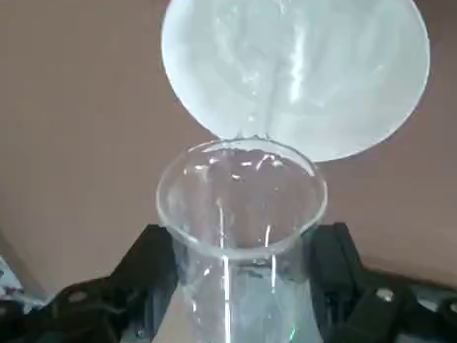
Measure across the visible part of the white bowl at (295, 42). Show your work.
Physical span ≈ 11.3 cm
Opposite edges: (167, 10), (427, 74)
Apparent span = √((427 − 167)² + (74 − 10)²) = 268 px
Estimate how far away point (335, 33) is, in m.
0.188
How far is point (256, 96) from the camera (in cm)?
20.7
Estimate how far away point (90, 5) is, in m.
0.219
